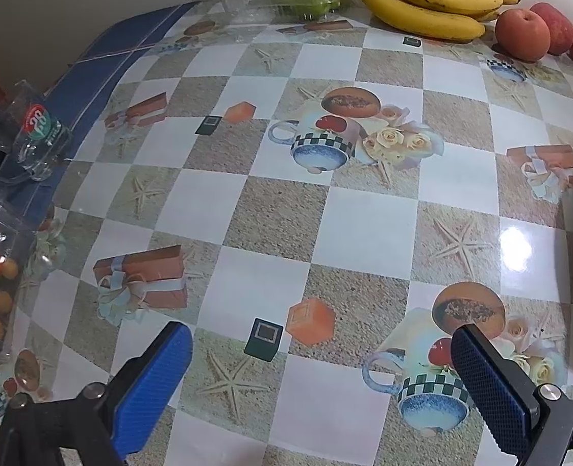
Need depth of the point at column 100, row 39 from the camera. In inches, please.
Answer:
It's about 19.5 in away.
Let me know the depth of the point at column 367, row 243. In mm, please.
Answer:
Approximately 208 mm.
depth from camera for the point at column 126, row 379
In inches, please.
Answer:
It's about 2.9 in away.
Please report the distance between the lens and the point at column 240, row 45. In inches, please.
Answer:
Approximately 13.2 in.
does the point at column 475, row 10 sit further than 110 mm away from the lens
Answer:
Yes.
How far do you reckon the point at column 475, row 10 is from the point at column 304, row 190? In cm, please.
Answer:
That's roughly 30.6 cm.
